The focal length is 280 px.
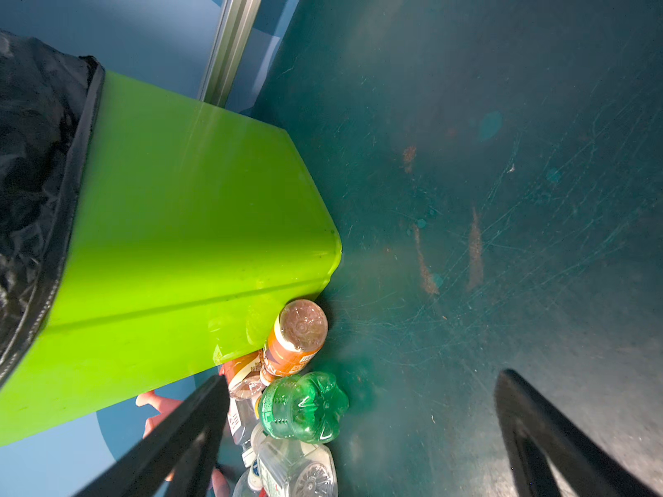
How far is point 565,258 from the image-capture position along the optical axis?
0.518 feet

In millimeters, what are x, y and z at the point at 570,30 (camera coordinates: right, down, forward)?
(142, -121, 146)

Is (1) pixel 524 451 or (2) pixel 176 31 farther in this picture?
(2) pixel 176 31

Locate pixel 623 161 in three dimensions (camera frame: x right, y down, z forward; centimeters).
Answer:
(15.6, -4.3, 13.4)

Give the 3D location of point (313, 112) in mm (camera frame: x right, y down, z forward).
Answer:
(-22, -163, 349)

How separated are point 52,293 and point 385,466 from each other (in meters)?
0.29

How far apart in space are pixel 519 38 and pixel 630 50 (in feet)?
0.20

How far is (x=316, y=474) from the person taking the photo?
321mm

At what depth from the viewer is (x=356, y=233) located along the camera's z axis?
11.70 inches

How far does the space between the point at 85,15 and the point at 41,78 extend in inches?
7.67

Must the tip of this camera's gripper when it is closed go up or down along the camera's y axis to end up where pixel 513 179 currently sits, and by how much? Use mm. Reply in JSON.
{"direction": "up", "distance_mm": 87}

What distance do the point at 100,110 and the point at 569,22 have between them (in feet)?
1.12

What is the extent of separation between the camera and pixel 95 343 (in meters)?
0.21

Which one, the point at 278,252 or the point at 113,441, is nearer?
the point at 278,252

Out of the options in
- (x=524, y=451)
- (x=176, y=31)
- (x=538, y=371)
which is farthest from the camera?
(x=176, y=31)

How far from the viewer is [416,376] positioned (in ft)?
0.81

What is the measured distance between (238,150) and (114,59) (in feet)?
0.73

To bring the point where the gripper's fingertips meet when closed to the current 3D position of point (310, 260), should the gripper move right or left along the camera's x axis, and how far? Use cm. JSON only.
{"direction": "left", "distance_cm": 2.7}

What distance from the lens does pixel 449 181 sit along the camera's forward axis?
0.694 feet

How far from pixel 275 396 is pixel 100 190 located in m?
0.25

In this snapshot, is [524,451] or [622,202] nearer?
[524,451]

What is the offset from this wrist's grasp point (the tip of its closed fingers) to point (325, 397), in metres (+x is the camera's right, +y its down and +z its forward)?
(-0.011, 0.099, 0.203)

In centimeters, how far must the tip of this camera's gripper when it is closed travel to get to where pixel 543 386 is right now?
15.2

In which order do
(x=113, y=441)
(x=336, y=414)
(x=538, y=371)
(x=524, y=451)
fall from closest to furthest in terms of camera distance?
(x=524, y=451) → (x=538, y=371) → (x=336, y=414) → (x=113, y=441)

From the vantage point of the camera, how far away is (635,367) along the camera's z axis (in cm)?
13.9

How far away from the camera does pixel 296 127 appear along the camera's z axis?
0.38 metres

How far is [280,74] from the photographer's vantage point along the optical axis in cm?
40.8
